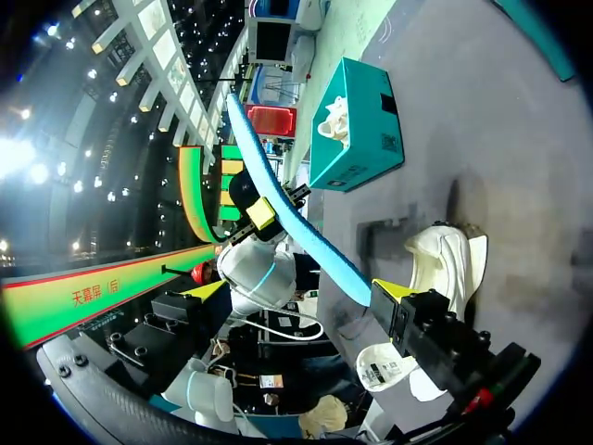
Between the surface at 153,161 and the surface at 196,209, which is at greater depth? the surface at 196,209
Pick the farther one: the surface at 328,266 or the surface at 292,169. the surface at 292,169
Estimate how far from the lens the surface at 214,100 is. about 7.21 m
